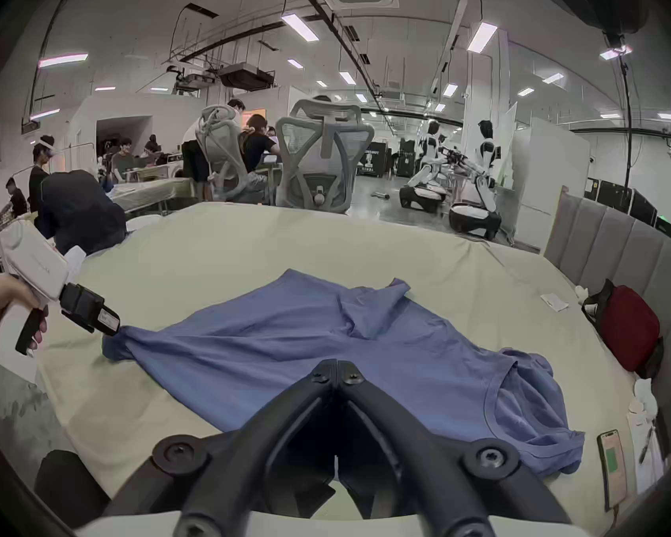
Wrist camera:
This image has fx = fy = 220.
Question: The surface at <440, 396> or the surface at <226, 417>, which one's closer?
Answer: The surface at <226, 417>

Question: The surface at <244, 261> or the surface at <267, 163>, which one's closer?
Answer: The surface at <244, 261>

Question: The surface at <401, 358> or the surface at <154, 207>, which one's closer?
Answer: The surface at <401, 358>

